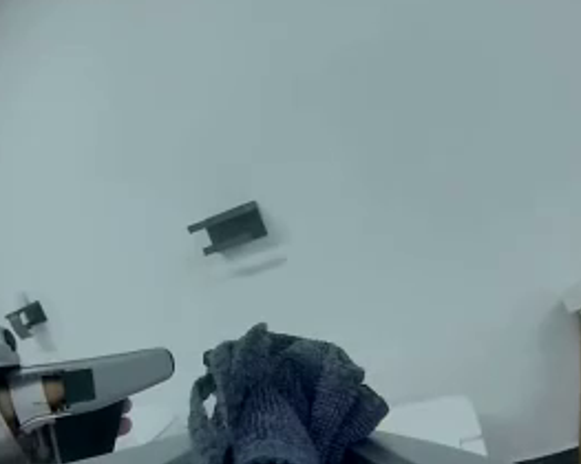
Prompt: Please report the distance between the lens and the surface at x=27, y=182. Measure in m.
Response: roughly 1.132 meters

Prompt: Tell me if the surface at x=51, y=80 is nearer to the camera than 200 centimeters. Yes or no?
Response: yes

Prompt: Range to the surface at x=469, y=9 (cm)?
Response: roughly 65.6 centimeters

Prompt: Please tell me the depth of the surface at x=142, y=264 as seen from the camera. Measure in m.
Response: roughly 1.037 meters

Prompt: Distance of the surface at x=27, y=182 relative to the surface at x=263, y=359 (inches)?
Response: roughly 58.8 inches

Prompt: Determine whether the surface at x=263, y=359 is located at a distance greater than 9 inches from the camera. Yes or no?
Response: no

